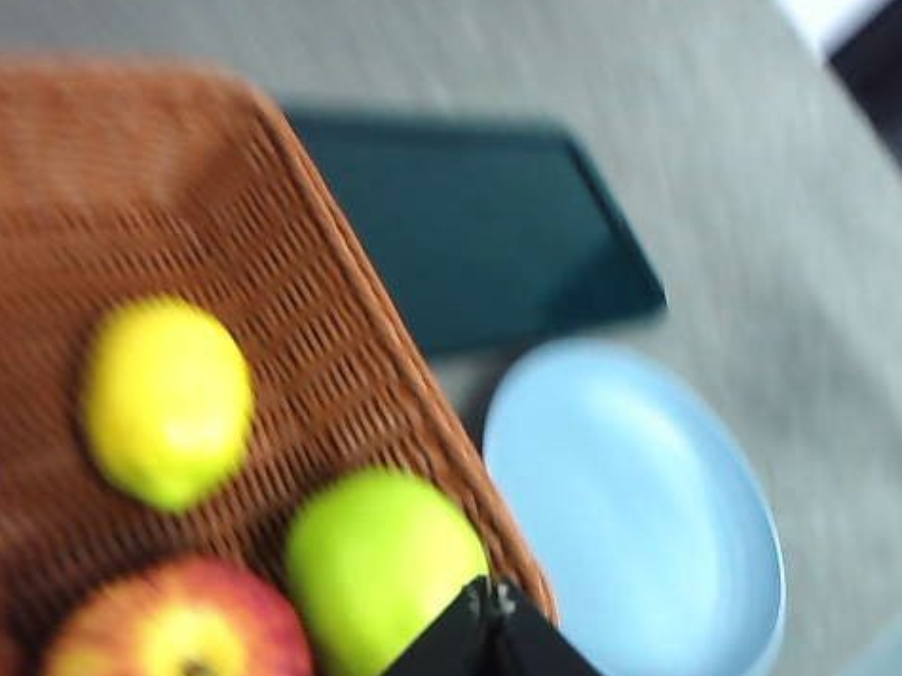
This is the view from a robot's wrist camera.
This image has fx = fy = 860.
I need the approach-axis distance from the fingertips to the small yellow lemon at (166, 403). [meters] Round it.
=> approximately 0.16 m
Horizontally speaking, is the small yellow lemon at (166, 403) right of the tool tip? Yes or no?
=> no
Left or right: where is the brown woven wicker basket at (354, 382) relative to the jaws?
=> left
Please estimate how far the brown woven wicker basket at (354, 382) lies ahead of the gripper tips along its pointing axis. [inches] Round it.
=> approximately 9 in
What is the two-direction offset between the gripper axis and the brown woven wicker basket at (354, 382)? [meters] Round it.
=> left: 0.06 m, down: 0.04 m
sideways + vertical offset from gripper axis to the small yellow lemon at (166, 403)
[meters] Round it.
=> left: 0.11 m, down: 0.02 m
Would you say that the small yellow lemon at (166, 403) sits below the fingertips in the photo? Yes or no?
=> no
